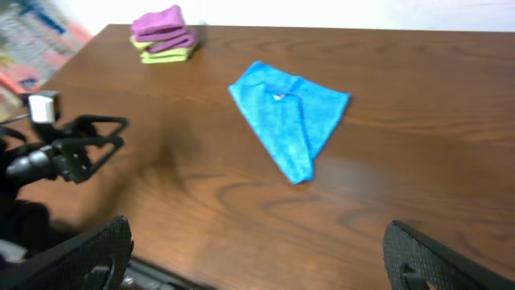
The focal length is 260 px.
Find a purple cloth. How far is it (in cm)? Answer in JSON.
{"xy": [156, 21], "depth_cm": 73.6}
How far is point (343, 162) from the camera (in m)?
0.505
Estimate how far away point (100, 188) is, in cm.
58.6
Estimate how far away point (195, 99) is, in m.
0.694
